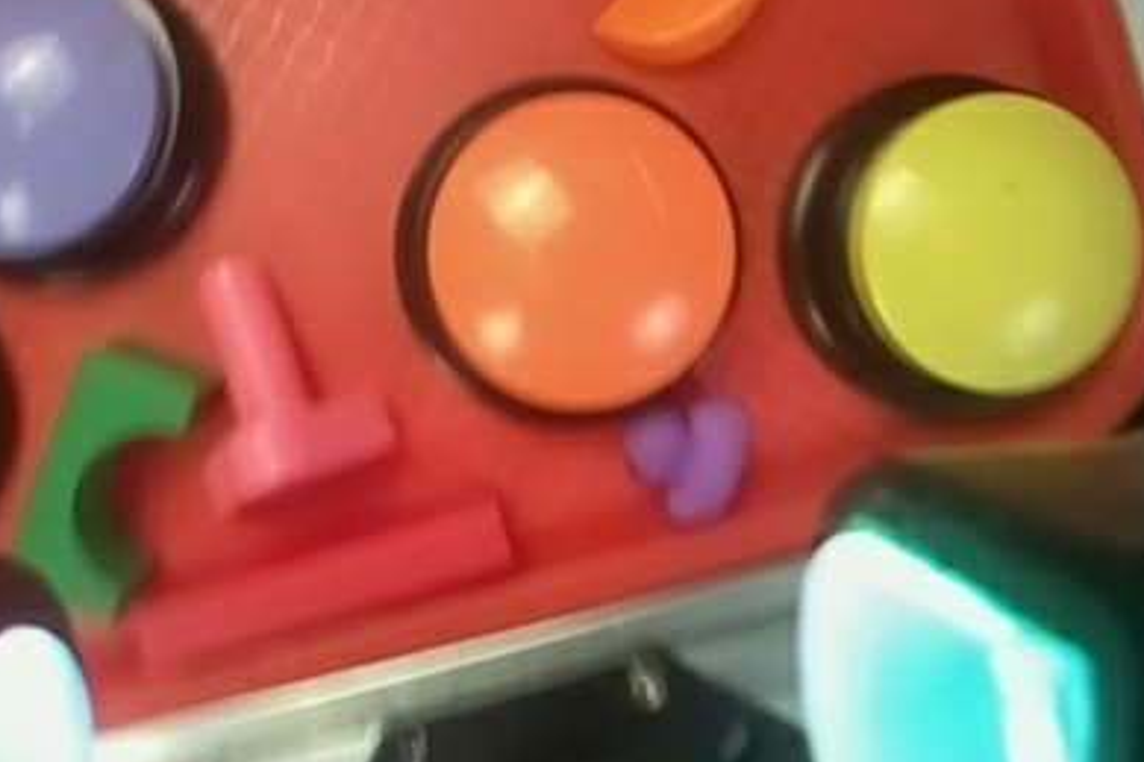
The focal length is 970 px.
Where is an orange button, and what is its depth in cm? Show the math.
Location: (569, 222)
Edges: (401, 250), (736, 250)
Apparent span = 736 - 401 = 335 px
Actual span ≈ 7.9 cm
Depth = focal length · actual span / apparent span = 970 · 7.9 / 335 = 22.9 cm
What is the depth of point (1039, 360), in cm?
22.2
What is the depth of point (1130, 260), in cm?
22.4
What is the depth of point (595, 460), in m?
0.25
